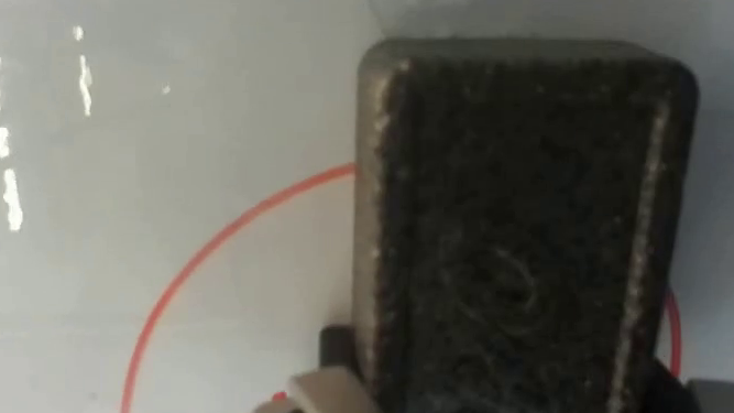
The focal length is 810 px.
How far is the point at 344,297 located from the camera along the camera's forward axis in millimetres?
161

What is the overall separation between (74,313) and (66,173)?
0.029 metres

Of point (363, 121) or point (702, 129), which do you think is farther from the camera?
point (702, 129)

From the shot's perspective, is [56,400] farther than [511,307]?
Yes

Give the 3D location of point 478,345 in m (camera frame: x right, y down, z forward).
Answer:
(0.018, 0.023, 0.132)

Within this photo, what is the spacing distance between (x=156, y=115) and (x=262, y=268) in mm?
35

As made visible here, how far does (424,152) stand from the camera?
0.410 ft

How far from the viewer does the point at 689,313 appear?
0.173m

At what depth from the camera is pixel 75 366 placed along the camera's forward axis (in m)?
0.159

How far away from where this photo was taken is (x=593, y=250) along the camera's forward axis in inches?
5.15

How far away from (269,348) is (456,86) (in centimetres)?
7.0

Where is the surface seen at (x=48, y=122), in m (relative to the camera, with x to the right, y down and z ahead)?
(-0.056, -0.015, 0.141)

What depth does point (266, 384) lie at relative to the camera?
0.544ft

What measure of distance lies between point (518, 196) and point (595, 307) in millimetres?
23

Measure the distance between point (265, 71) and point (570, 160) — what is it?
54mm

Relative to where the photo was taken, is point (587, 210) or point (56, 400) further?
point (56, 400)

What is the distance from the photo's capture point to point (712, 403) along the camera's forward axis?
132 millimetres

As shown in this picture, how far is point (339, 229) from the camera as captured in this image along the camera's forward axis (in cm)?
15.6

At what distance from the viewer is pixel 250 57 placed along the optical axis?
0.142m

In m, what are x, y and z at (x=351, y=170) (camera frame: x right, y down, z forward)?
(-0.003, -0.007, 0.151)

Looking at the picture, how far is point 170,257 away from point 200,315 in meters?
0.014
